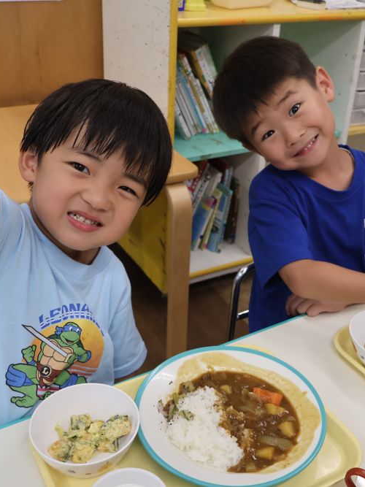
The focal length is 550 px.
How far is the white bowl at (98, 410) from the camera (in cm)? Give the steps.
Opposite edges: (28, 429), (138, 429)
Real size ≈ 15.6 cm
Size in pixels = 138 - 28 = 110 px
Distance from the camera = focal length * real size / size in pixels = 550 * 15.6 / 110 = 78.0 cm
